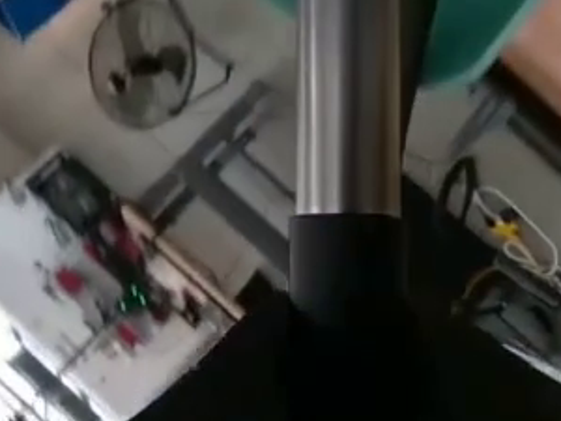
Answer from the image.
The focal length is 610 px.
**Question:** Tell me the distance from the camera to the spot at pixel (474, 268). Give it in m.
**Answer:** 2.3

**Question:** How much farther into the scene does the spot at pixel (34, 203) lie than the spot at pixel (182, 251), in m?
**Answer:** 1.6

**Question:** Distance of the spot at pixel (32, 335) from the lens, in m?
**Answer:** 4.1

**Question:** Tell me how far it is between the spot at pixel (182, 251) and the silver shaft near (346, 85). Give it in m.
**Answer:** 2.6

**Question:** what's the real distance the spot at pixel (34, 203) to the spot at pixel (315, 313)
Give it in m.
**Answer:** 4.5

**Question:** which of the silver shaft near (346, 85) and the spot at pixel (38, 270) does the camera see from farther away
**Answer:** spot at pixel (38, 270)

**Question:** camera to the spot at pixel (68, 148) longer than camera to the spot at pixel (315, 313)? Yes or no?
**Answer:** Yes.

